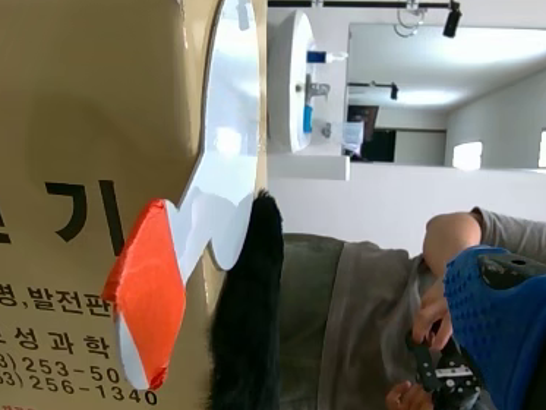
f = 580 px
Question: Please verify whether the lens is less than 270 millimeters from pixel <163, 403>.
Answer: yep

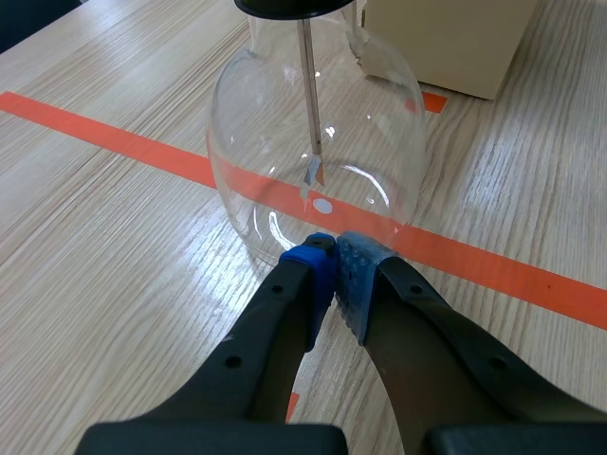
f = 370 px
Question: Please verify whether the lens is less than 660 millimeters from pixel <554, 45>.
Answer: yep

